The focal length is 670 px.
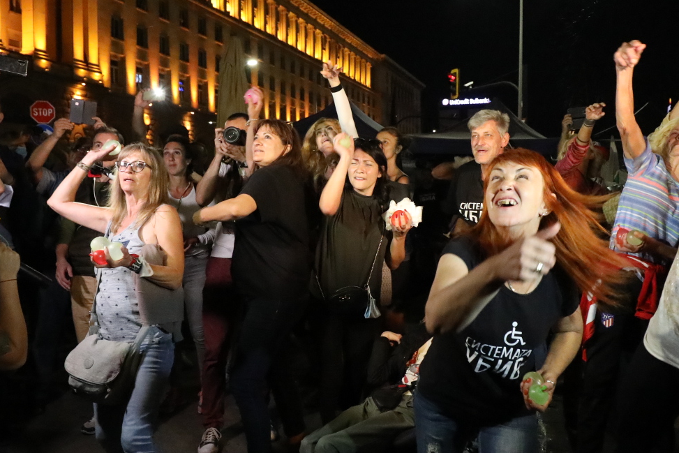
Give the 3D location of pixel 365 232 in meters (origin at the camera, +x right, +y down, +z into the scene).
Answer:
(0.17, 0.03, 4.42)

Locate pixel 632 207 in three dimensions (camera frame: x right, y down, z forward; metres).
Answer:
(1.66, -0.11, 3.75)

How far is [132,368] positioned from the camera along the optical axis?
3252 millimetres

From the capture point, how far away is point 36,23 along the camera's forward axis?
4088cm

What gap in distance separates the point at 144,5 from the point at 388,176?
5019 centimetres

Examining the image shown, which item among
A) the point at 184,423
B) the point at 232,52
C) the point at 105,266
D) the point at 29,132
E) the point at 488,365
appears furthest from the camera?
the point at 232,52

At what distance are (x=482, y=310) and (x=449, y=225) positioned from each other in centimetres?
432

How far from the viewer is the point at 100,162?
4.67 metres

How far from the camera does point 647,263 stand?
148 inches

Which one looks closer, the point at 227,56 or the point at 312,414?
the point at 312,414

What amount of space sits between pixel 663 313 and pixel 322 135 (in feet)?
8.25

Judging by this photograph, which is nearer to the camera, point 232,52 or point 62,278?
point 62,278

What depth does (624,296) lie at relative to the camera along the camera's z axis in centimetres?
345

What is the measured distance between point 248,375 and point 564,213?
2.19 m

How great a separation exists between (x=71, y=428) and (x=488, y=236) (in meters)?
4.02

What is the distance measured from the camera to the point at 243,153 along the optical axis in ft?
17.0

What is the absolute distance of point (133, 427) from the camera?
127 inches

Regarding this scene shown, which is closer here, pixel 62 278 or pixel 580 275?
pixel 580 275

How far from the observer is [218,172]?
506 cm

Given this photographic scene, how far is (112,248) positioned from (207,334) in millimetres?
1777

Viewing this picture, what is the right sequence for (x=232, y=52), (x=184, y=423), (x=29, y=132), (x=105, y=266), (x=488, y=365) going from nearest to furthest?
(x=488, y=365) → (x=105, y=266) → (x=184, y=423) → (x=29, y=132) → (x=232, y=52)

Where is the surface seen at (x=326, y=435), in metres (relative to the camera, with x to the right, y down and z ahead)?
(-0.06, 1.04, 3.39)

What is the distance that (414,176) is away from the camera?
12.2 meters
